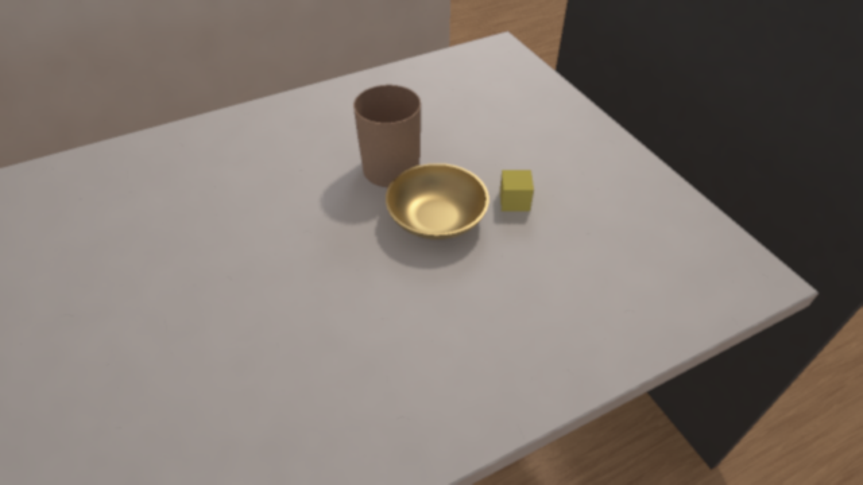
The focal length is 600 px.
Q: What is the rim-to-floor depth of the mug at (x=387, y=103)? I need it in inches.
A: About 4.2 in
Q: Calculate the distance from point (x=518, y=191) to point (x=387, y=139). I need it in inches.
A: About 7.5 in
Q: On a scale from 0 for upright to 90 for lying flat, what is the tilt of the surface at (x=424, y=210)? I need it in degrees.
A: About 90°
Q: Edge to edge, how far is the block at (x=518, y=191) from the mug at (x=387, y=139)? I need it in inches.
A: About 4.8 in
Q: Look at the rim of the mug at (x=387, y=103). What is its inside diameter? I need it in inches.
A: About 3.5 in
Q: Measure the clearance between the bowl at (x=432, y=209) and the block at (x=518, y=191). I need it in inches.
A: About 0.8 in
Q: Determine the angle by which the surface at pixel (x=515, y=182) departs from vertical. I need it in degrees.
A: About 89°
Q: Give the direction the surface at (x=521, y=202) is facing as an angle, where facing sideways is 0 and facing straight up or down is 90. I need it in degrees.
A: About 0°
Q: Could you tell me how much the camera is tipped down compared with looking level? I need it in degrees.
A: About 48°
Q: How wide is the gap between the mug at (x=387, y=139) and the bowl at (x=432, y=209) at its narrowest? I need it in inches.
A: About 0.4 in
